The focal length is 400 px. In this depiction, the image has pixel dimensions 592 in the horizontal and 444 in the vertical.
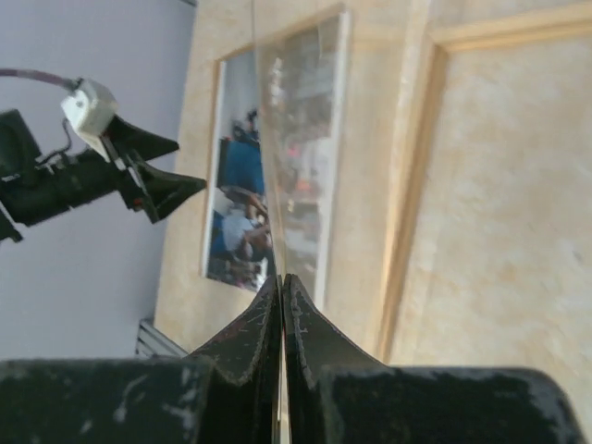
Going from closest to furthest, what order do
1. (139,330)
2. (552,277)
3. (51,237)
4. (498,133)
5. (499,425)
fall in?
(499,425)
(552,277)
(498,133)
(51,237)
(139,330)

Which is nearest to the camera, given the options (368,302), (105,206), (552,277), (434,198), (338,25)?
(552,277)

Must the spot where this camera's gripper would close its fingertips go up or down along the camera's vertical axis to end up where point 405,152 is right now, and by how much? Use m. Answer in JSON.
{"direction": "up", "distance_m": 0.101}

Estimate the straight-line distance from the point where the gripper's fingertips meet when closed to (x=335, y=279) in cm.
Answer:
37.6

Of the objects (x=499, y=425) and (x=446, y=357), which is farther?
(x=446, y=357)

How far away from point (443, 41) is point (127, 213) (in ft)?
2.258

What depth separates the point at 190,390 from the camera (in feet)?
0.105

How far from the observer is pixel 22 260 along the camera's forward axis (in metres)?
0.727

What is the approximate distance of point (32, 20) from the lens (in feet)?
2.245

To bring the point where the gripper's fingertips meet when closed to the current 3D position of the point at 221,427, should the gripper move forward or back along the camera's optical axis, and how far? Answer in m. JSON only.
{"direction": "back", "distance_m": 0.107}

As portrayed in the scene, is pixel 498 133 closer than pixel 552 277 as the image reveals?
No

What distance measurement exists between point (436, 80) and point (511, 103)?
0.286 feet

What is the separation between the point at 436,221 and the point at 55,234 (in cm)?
69.5

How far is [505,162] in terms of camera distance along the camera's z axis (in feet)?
1.248

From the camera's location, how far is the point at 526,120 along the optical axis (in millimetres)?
369

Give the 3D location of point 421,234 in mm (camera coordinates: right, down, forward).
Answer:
(136, 14, 436)

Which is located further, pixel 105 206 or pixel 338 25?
pixel 105 206

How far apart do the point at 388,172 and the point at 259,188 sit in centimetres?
23.4

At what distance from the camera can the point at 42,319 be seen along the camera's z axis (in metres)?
0.765

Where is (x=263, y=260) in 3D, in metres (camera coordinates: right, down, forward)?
(-0.050, 0.059, 0.614)

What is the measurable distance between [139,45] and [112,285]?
502 millimetres

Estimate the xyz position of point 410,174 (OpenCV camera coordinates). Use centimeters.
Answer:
(12.8, -5.4, 45.0)

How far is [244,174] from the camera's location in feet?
2.193

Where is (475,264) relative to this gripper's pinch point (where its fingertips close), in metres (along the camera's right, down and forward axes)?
(0.181, 0.020, 0.244)

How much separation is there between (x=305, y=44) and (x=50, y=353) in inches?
29.59

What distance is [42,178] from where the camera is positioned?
43.8 centimetres

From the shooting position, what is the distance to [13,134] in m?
0.406
